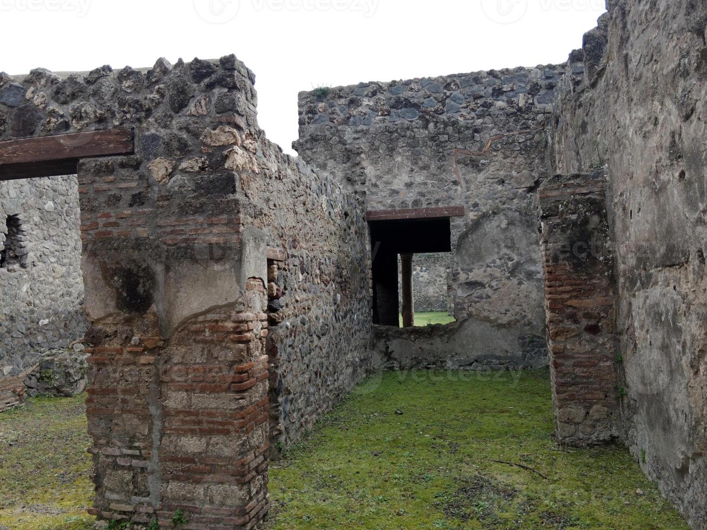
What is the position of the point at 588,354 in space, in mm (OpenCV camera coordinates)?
(1988, 756, 4797)

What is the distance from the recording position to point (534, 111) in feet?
28.5

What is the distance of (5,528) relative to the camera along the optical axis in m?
3.68

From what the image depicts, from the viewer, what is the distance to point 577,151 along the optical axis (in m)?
5.95

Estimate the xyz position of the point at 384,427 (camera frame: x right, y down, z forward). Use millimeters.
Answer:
(318, 1649, 5762)

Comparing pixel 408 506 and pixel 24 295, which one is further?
pixel 24 295

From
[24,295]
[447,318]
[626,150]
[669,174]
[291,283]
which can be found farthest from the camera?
[447,318]

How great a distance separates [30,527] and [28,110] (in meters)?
2.71

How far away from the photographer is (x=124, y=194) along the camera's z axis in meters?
3.56

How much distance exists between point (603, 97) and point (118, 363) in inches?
167

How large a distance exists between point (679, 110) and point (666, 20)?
566mm

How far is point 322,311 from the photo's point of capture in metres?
6.36

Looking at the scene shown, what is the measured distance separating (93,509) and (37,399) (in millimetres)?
5185

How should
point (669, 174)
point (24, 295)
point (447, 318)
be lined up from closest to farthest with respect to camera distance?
1. point (669, 174)
2. point (24, 295)
3. point (447, 318)

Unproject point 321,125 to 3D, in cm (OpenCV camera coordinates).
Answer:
(-52, -223, 911)

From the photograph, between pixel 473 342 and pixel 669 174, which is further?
pixel 473 342

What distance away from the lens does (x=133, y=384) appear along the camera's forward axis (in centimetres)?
352

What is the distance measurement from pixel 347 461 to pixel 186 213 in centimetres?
256

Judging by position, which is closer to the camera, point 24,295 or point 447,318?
point 24,295

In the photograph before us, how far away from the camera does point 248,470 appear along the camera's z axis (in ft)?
11.1

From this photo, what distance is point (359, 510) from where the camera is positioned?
12.4 ft

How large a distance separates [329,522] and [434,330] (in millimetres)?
5523

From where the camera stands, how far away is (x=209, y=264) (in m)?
3.42
